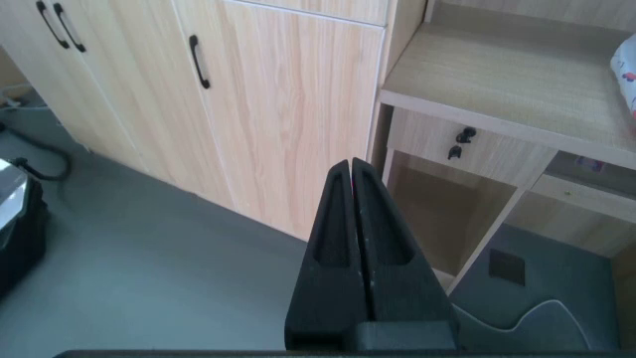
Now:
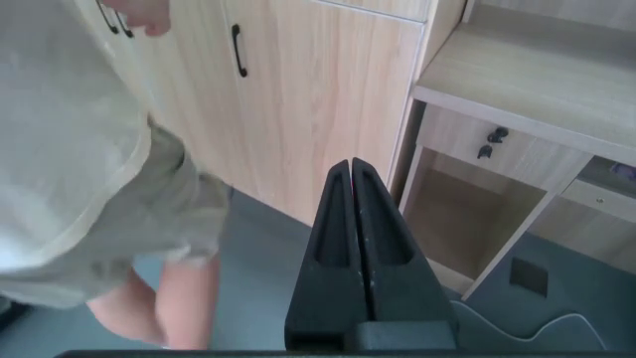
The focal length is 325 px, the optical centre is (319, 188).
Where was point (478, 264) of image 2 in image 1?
[458, 260]
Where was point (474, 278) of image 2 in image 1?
[455, 274]
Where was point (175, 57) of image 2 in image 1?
[133, 70]
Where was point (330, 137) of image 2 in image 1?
[300, 145]
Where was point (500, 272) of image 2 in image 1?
[479, 266]
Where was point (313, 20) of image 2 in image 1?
[272, 28]
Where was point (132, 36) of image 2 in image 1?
[85, 50]
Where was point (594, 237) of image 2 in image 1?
[565, 223]
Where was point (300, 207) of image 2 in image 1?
[276, 215]
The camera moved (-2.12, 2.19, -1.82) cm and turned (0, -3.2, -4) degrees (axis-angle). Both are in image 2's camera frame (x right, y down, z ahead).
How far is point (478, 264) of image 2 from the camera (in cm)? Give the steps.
Match in image 1: (458, 260)
Lens distortion: small
Without the rotation = (458, 260) rotated by (0, 3.2, 4) degrees = (474, 272)
Shift in y = 272 - 264 = 8 px, too small to triangulate
Depth ≈ 102.9 cm
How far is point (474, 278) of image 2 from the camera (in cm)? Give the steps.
Match in image 1: (455, 274)
Lens distortion: small
Without the rotation = (455, 274) rotated by (0, 3.2, 4) degrees = (470, 286)
Shift in y = 286 - 278 = 8 px, too small to triangulate
Depth ≈ 100.0 cm
